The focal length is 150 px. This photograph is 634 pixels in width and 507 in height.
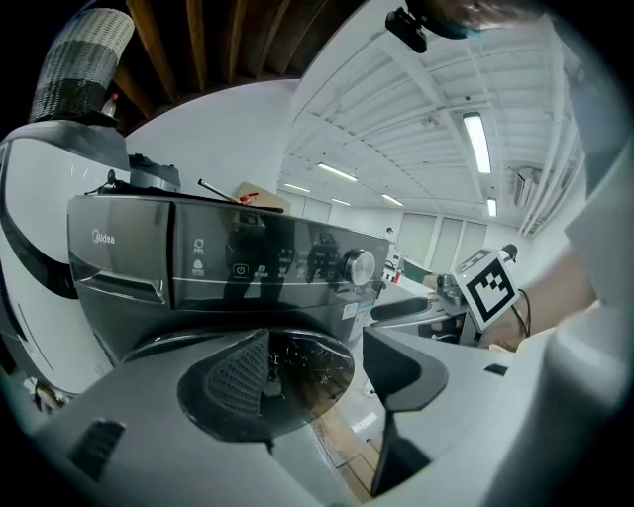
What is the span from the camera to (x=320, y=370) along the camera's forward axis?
228 millimetres

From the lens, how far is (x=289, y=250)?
201 millimetres

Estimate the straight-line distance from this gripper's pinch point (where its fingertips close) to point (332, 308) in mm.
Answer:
163

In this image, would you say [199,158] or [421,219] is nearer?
[199,158]

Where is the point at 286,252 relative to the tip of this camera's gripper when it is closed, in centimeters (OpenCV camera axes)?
(-4.8, -5.8, 9.0)

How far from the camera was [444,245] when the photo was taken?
4.470 meters

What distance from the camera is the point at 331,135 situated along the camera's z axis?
7.634 feet

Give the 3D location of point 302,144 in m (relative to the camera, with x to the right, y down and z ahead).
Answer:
(-0.296, -2.446, 2.833)

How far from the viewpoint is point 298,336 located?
186mm

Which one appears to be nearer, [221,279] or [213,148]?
[221,279]

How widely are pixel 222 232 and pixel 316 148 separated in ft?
11.858

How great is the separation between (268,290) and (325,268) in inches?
3.65

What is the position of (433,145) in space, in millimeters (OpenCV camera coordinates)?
(1919, -1813, 1742)

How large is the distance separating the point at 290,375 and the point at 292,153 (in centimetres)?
425.6

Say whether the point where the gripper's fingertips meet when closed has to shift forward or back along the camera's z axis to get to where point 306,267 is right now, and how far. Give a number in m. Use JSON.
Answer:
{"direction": "forward", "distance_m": 0.110}

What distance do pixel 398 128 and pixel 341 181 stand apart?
110.88 inches

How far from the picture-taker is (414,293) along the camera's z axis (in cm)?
178.7

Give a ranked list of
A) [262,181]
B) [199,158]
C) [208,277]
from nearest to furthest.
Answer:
1. [208,277]
2. [199,158]
3. [262,181]

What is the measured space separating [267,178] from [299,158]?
2652 mm

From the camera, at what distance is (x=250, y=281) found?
0.184 m

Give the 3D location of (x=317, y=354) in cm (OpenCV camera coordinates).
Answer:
(0.2, 15.5, 21.0)

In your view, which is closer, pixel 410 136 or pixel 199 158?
pixel 199 158

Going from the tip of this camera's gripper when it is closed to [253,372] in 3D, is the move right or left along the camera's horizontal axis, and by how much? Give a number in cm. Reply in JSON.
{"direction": "left", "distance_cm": 4.3}

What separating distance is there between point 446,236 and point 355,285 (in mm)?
6253

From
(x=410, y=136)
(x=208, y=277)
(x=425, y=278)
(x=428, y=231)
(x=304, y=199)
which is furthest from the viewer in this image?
(x=304, y=199)

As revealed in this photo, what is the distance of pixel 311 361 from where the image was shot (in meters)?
0.210

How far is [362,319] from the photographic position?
32.9cm
